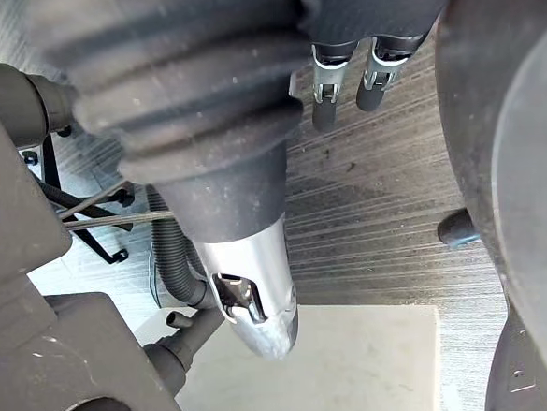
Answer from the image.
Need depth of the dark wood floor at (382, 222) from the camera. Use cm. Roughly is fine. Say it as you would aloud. Sixty-two centimetres.
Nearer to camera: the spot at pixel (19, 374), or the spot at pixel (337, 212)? The spot at pixel (19, 374).
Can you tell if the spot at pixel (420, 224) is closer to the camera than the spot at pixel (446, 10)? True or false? False.
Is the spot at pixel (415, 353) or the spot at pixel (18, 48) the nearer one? The spot at pixel (415, 353).
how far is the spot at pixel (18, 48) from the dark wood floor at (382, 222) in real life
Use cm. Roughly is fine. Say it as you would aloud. One hundred fourteen centimetres.
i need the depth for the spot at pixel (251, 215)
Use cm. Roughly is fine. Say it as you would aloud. Six centimetres.
